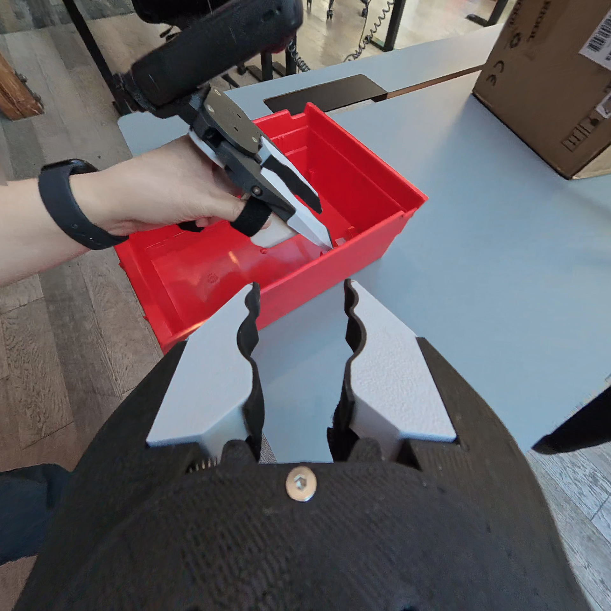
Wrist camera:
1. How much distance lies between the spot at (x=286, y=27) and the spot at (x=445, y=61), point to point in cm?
about 73.7 cm
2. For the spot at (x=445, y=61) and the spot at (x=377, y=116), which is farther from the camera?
the spot at (x=445, y=61)
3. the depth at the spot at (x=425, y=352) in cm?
about 8.6 cm
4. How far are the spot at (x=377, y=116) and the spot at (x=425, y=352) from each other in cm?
about 58.5 cm
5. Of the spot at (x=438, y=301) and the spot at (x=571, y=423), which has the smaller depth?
the spot at (x=438, y=301)
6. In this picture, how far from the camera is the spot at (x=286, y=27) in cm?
about 15.0 cm
